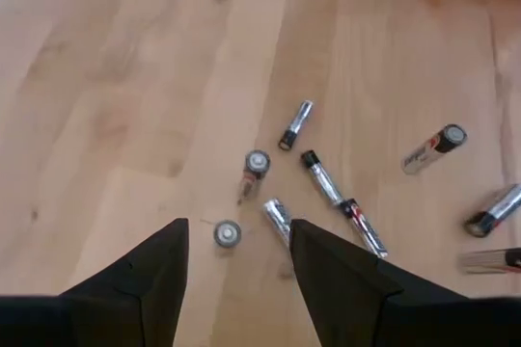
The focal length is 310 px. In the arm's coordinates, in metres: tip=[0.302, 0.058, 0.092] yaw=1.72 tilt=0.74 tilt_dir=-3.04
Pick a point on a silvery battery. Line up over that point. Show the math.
Silvery battery: pixel (276, 212)
Spot straight below the gripper: (229, 262)
Gap right in the picture ~ 0.030 m
Gap up in the picture ~ 0.030 m
Picture right, in the arm's axes = (cos(yaw), sin(yaw)) = (cos(1.72), sin(1.72)) = (-0.149, 0.989)
Picture up, in the arm's axes = (-sin(yaw), cos(yaw)) = (-0.989, -0.149)
Move = gap right * picture right + gap up * picture up = 0.030 * (-0.149, 0.989) + 0.030 * (-0.989, -0.149) = (-0.034, 0.025) m
New position = tip + move = (0.302, 0.058) + (-0.034, 0.025) = (0.268, 0.083) m
Distance to move = sqrt((-0.034)**2 + 0.025**2) = 0.042 m
Already lined up (within 0.02 m)? 0.042 >= 0.02, so no
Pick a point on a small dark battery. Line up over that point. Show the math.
Small dark battery: pixel (288, 136)
Spot straight below the gripper: (229, 262)
Gap right in the picture ~ 0.043 m
Gap up in the picture ~ 0.085 m
Picture right, in the arm's axes = (cos(yaw), sin(yaw)) = (cos(1.72), sin(1.72)) = (-0.149, 0.989)
Picture up, in the arm's axes = (-sin(yaw), cos(yaw)) = (-0.989, -0.149)
Move = gap right * picture right + gap up * picture up = 0.043 * (-0.149, 0.989) + 0.085 * (-0.989, -0.149) = (-0.090, 0.030) m
New position = tip + move = (0.302, 0.058) + (-0.090, 0.030) = (0.212, 0.088) m
Distance to move = sqrt((-0.090)**2 + 0.030**2) = 0.095 m
Already lined up (within 0.02 m)? 0.095 >= 0.02, so no
